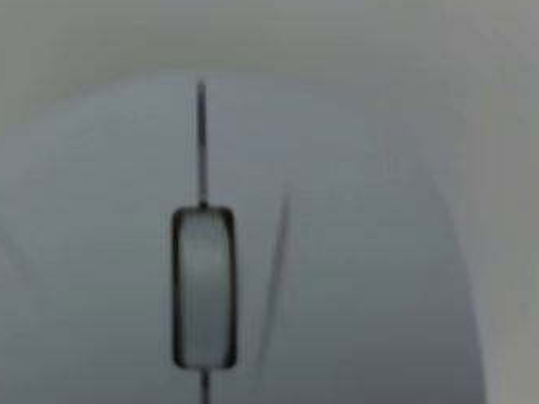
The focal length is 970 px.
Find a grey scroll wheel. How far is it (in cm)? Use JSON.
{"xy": [202, 230], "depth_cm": 9.9}
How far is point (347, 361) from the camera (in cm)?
9.8
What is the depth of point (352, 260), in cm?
10.0
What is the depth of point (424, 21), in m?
0.154
